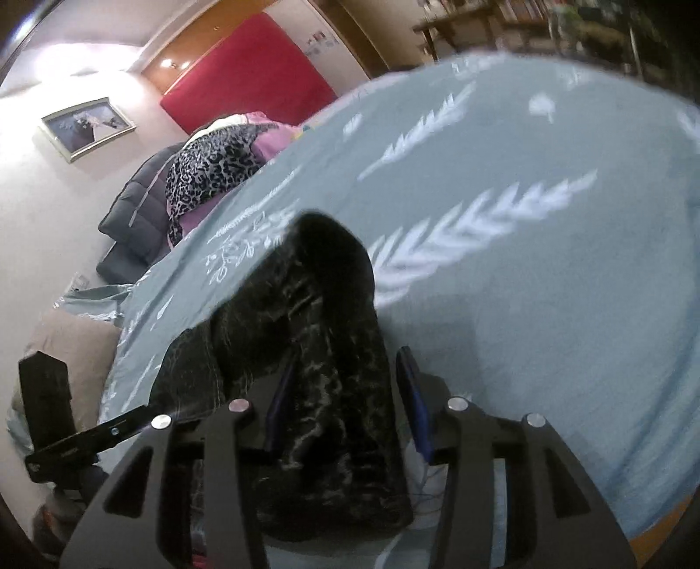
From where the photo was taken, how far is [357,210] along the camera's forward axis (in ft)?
1.061

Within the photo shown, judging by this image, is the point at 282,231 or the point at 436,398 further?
the point at 282,231

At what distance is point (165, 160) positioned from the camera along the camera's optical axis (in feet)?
5.727

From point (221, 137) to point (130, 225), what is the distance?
0.737 m

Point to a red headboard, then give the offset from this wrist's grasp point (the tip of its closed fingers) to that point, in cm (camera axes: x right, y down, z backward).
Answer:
[249, 74], offset (-119.8, -260.8, -222.2)

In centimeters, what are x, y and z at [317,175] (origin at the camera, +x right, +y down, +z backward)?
(-5.9, -21.5, -49.0)

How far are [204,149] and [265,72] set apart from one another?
2.338m

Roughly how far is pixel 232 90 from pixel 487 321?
367.3cm

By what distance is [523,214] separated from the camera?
173 millimetres

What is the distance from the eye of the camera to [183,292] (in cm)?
54.4

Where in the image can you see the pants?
(323, 342)

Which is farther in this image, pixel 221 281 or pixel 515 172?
pixel 221 281

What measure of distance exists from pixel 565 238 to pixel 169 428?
0.750ft

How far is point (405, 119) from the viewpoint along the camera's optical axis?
43.7cm

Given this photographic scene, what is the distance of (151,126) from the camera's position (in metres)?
2.047

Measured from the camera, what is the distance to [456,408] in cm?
7.3

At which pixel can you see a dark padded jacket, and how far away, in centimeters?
(135, 210), 121.1 centimeters

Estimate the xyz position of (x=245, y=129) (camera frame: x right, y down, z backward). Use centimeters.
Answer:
(-49.6, -75.8, -107.6)

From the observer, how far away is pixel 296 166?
58.7 cm
